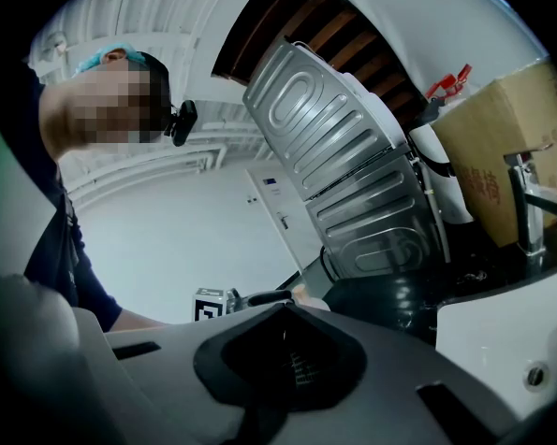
From the camera's viewpoint, the closer of the surface at (181,308) and the surface at (276,216) is the surface at (181,308).
The distance from the surface at (163,194) to the surface at (276,216) is 1.76 metres.
Seen from the camera, the surface at (163,194) lies at a depth of 1.61 metres.
The distance from the camera to the surface at (231,121) is 1.61 metres.
